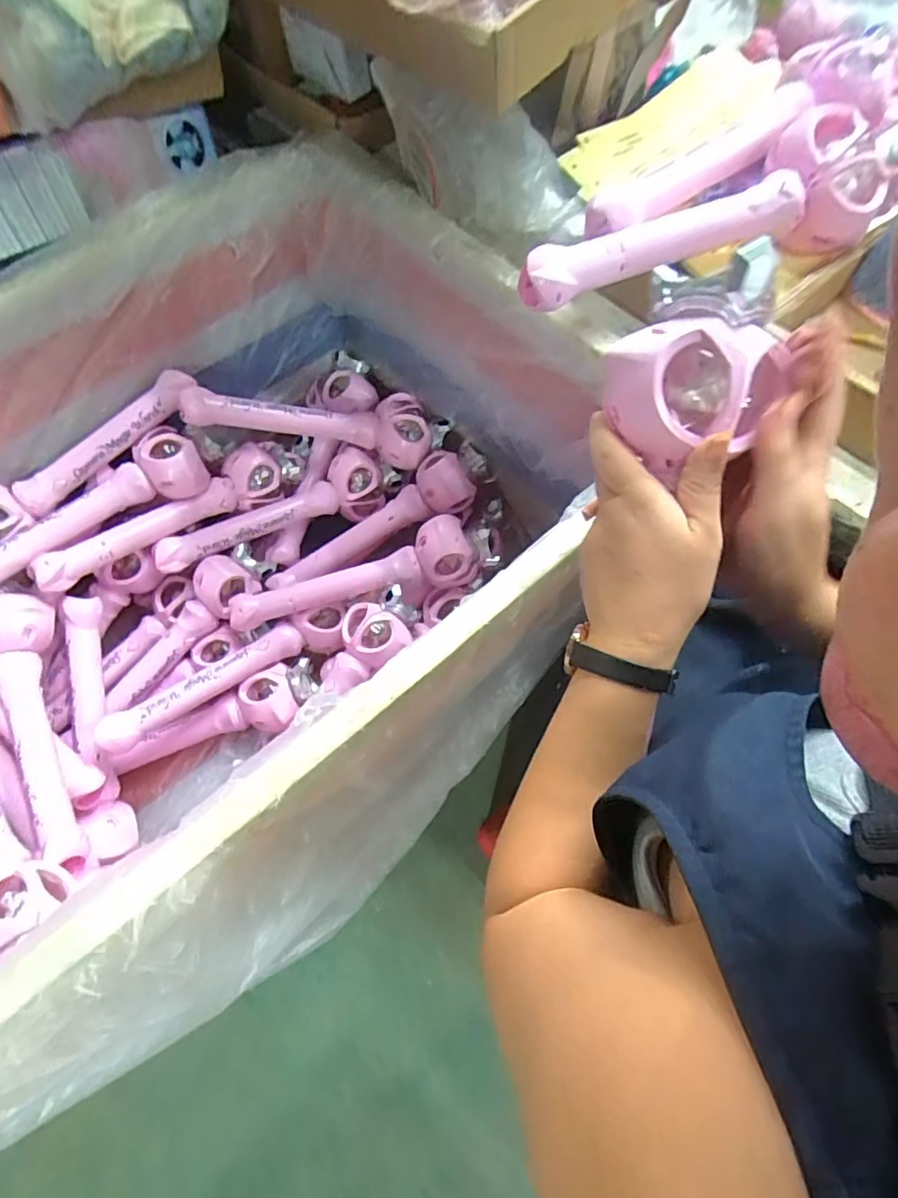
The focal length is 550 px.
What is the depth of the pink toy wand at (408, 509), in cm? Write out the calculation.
Endpoints: (266, 584), (477, 486)
Real size ≈ 33.7 cm
Size in pixels = √((477 − 266)² + (584 − 486)²) = 233 px
Depth = focal length × real size / size in pixels = 550 × 33.7 / 233 = 79.5 cm
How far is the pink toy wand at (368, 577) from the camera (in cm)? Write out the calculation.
Endpoints: (232, 629), (466, 537)
Real size ≈ 33.7 cm
Size in pixels = √((466 − 232)² + (629 − 537)²) = 251 px
Depth = focal length × real size / size in pixels = 550 × 33.7 / 251 = 73.8 cm
